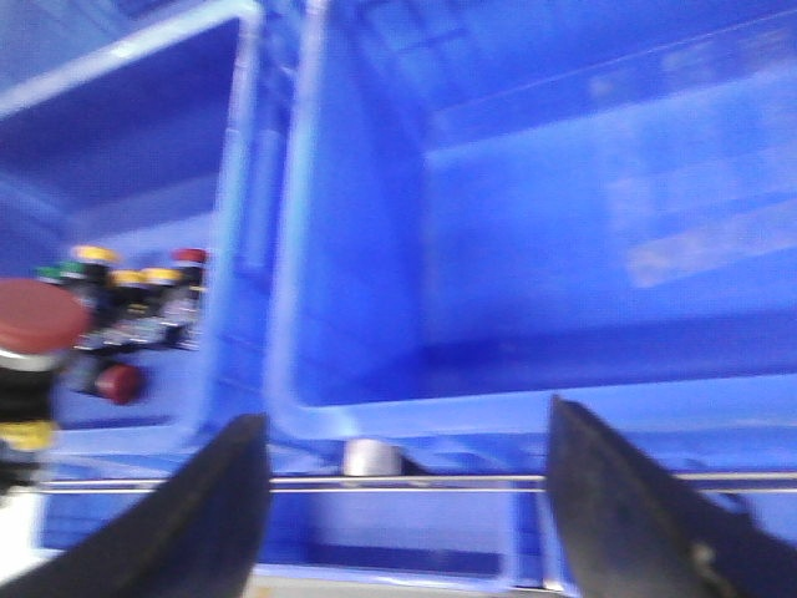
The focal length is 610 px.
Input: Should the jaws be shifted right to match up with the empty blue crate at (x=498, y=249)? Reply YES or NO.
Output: YES.
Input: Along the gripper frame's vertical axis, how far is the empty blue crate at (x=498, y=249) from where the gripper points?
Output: Down 68 mm.
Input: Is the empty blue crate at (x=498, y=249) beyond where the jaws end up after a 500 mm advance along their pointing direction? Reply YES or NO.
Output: NO.
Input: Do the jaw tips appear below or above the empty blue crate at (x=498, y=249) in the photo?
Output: Below.
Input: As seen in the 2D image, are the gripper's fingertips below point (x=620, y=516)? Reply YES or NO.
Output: NO.
